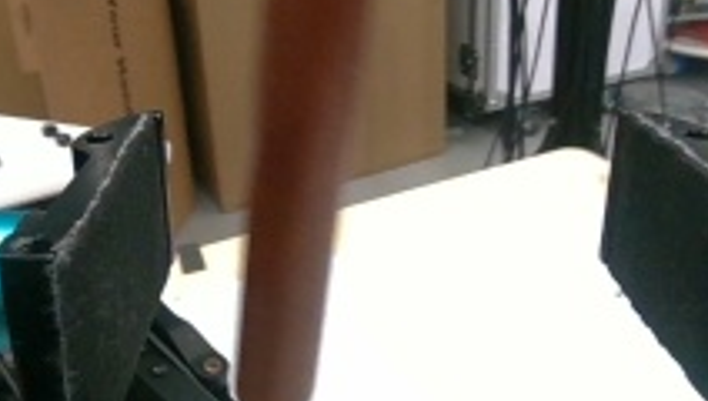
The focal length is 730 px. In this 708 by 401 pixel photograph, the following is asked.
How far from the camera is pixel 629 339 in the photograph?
0.513 m

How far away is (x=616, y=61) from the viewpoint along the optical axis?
2683mm

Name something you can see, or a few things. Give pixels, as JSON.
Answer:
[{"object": "handle", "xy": [315, 68]}]

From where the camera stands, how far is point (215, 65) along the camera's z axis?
1850 mm

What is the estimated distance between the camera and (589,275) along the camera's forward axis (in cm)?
57.9

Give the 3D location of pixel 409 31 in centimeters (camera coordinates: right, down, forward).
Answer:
(15.5, -48.1, 204.5)

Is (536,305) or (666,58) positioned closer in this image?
(536,305)

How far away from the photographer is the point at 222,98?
6.235 feet

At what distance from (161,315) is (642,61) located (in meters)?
2.873

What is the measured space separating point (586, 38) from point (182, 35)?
100.6cm

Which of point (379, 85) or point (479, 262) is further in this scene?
point (379, 85)

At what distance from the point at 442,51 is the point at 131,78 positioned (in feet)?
3.114

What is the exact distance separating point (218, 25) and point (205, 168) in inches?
16.79

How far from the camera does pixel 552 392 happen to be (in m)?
0.471

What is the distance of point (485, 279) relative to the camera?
0.580 meters

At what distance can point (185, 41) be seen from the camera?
6.107 ft

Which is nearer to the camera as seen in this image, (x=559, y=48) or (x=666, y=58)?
(x=559, y=48)

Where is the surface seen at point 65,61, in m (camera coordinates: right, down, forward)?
(-0.557, -0.266, 1.349)
